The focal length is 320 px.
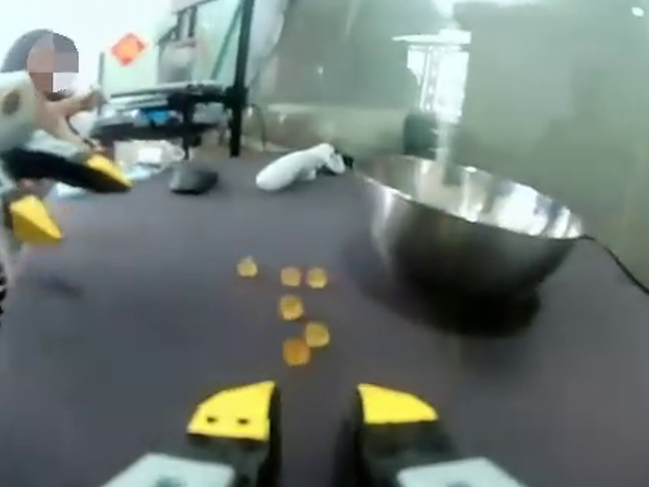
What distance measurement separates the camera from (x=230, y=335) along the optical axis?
183mm

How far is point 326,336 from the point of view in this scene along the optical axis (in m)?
0.191

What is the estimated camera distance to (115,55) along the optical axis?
8.948ft

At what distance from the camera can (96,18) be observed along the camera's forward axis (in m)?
2.309

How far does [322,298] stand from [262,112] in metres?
1.165

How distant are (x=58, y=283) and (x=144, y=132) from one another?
147.9 centimetres

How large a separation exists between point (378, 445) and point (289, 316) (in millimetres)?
141

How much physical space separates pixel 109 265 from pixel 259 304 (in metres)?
0.141

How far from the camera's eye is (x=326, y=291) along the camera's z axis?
0.240 meters

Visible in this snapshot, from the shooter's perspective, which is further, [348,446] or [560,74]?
[560,74]

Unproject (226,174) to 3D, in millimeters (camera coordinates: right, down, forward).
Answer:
(-170, -119, 523)

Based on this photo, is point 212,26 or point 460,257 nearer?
point 460,257

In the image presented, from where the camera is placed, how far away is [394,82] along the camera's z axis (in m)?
0.686

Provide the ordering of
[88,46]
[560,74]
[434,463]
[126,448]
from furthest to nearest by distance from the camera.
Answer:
[88,46] > [560,74] > [126,448] > [434,463]

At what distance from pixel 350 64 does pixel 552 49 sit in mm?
546

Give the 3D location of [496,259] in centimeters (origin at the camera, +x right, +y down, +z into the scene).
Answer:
(9.9, 0.9, 16.3)

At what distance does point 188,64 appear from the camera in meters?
1.181

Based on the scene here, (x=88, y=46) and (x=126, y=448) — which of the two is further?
(x=88, y=46)

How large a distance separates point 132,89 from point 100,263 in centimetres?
59.6

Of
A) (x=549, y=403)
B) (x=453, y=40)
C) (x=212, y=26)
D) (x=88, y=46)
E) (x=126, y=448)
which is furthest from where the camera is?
(x=88, y=46)

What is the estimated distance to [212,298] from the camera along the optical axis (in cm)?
21.3

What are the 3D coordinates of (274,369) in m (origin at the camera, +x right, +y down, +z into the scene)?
(-0.027, 0.069, 0.163)

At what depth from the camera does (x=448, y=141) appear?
24.75 inches
